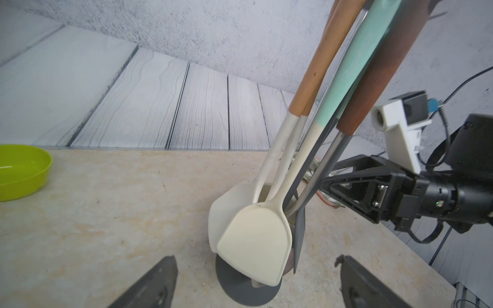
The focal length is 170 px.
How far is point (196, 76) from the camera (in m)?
0.512
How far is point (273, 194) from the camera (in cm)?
24.1
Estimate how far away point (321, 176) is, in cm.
22.1
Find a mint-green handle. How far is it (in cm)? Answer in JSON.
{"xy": [372, 30], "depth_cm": 14.1}
